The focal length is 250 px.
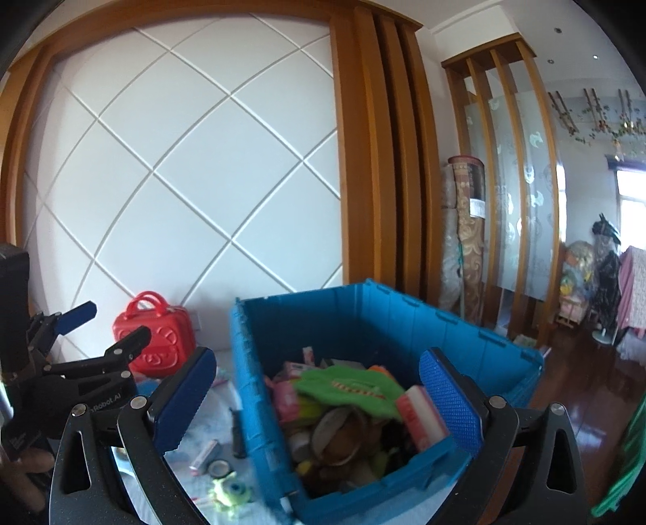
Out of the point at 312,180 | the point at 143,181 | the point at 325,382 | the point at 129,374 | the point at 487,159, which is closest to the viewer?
the point at 129,374

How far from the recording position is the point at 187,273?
32.89 inches

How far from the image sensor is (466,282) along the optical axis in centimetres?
112.7

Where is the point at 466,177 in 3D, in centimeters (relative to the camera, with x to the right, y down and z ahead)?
(76.5, -50.4, 104.3)

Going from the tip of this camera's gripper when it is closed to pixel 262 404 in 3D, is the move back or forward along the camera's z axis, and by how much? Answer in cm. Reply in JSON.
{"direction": "forward", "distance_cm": 11.5}

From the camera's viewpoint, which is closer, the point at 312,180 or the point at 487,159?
the point at 312,180

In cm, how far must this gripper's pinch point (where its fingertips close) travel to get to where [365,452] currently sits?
32.4

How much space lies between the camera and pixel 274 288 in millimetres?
970

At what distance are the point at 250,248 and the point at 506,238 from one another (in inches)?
53.39

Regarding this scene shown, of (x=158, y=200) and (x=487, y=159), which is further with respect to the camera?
(x=487, y=159)

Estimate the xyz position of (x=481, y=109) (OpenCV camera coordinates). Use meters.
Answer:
(0.971, -0.989, 0.990)

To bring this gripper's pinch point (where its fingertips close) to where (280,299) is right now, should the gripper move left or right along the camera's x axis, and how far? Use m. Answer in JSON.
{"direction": "left", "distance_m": 0.102}

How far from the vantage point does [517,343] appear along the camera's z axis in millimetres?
1032

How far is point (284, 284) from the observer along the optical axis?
3.218ft

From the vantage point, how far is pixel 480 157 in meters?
1.167

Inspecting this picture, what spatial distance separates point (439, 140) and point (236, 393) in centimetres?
152.9

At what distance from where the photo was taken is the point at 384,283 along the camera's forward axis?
0.969m

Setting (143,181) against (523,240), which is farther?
(523,240)

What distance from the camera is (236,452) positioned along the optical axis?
0.429 m

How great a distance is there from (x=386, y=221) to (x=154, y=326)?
904 mm

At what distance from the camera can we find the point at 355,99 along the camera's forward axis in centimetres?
81.1

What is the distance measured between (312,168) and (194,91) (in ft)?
1.972

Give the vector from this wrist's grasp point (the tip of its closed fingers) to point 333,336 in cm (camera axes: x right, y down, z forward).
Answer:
(4.4, 14.5, 60.1)

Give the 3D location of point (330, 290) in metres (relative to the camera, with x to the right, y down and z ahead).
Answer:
(0.034, 0.041, 0.708)

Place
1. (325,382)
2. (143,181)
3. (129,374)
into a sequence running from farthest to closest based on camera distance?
(143,181) > (325,382) > (129,374)

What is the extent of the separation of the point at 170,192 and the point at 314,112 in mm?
652

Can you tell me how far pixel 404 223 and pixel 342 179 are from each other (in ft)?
1.020
